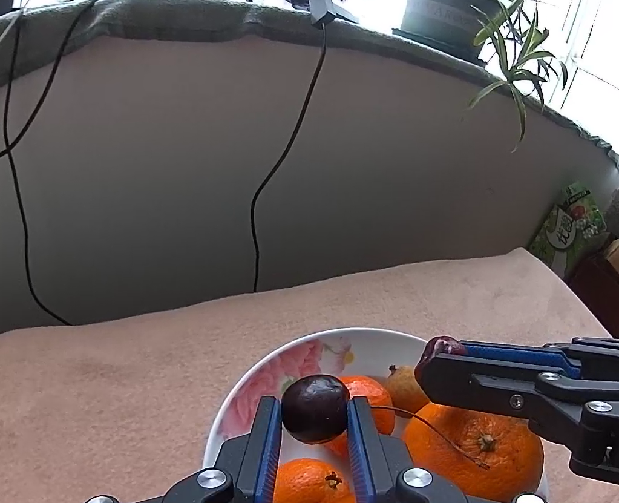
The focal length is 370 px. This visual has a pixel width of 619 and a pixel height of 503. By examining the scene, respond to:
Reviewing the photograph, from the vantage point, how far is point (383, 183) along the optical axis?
444 millimetres

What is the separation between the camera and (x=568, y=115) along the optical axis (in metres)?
0.560

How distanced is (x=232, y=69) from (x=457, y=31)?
1.046 ft

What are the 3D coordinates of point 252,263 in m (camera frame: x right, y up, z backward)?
(-0.064, -0.012, -0.419)

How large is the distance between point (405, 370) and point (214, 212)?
24.5cm

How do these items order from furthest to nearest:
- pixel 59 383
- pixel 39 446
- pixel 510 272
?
pixel 510 272
pixel 59 383
pixel 39 446

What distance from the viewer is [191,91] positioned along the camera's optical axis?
0.921 ft

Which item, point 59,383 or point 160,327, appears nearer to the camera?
point 59,383

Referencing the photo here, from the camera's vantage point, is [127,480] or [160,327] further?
[160,327]

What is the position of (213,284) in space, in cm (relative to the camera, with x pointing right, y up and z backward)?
(-10.8, -3.6, -40.9)

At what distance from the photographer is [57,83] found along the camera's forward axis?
219 millimetres

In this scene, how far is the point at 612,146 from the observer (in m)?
0.662

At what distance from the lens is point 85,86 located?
0.765 ft

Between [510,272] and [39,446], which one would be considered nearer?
[39,446]

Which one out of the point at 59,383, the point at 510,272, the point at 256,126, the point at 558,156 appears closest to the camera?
the point at 59,383

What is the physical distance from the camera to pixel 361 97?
0.359 meters

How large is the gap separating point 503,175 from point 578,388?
22.17 inches

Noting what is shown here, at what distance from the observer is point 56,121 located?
0.235 meters

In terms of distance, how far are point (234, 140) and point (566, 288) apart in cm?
40.9

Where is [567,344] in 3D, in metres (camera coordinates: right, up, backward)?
(0.112, -0.036, -0.130)

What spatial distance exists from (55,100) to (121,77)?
0.056 metres

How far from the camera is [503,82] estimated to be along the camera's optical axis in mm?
333

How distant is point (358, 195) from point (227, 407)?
32.9 centimetres
